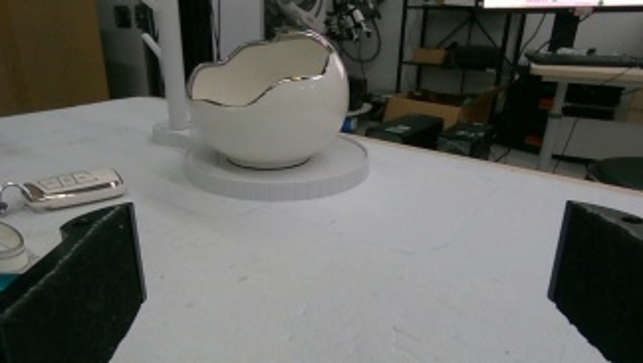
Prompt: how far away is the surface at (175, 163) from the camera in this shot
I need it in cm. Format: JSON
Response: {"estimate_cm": 40.3}

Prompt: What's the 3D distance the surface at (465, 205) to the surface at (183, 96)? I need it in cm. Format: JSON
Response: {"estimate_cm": 31.1}

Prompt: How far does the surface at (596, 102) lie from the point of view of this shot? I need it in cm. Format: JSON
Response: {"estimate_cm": 223.0}

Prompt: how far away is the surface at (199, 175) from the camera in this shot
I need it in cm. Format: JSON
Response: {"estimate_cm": 34.6}

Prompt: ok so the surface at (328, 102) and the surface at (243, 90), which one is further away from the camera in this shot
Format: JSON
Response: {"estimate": "surface at (243, 90)"}

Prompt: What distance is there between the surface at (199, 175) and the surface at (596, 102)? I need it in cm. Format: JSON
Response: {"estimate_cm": 241.8}

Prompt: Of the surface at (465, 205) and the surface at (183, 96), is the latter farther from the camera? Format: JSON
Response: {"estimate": true}

